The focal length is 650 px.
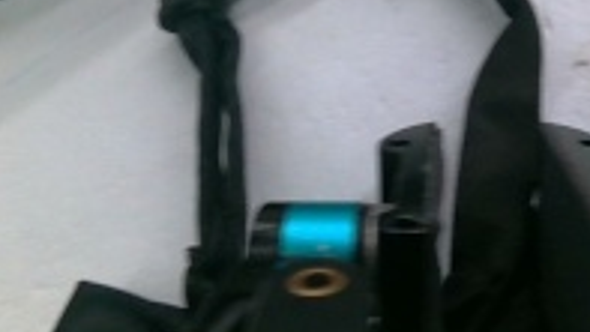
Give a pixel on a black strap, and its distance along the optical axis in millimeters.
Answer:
(492, 91), 106 millimeters

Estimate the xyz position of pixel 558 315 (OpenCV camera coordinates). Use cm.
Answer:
(3.4, 2.0, 8.1)

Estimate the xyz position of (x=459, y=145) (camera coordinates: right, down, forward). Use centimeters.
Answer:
(2.8, -0.4, 10.8)

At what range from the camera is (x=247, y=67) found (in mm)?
145

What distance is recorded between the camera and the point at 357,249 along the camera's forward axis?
78 millimetres

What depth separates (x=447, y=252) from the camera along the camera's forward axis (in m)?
0.098

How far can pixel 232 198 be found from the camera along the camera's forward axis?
12.9 centimetres

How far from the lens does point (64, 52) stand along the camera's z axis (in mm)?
161

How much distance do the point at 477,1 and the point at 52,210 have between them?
97 millimetres

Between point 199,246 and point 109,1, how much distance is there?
76mm

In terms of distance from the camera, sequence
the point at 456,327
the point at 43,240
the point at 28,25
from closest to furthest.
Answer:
the point at 456,327 < the point at 43,240 < the point at 28,25

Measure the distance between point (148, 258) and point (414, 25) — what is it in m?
0.071

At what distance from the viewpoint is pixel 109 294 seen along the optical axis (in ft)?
0.413

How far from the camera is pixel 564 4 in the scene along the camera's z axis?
0.129 metres

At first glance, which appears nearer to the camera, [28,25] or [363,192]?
[363,192]

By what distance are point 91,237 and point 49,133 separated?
2.9 cm

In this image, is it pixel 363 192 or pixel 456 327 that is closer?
pixel 456 327

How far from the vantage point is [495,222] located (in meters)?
0.094
